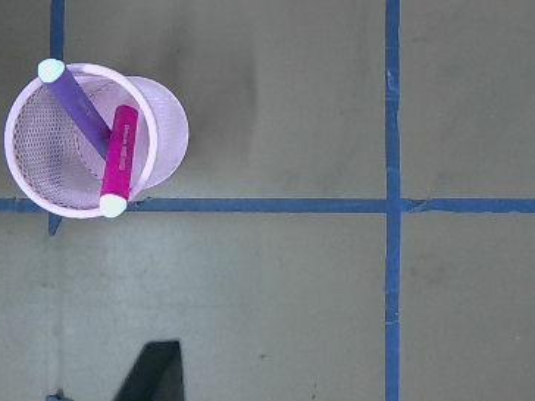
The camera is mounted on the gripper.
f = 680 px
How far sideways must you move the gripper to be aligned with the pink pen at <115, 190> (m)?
0.138 metres left.
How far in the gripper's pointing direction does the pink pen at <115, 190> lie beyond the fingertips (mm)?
229 millimetres.
